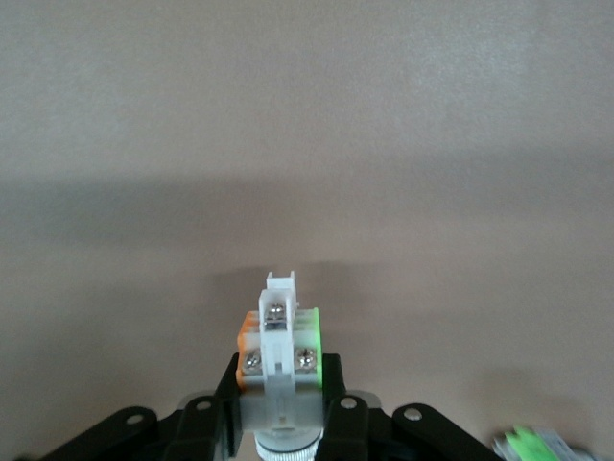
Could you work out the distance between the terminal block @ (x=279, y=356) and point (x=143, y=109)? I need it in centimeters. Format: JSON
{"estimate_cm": 11.2}
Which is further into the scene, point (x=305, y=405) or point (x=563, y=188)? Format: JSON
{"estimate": "point (x=563, y=188)"}
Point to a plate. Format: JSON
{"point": null}
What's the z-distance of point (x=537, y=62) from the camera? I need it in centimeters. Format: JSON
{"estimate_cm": 15.1}
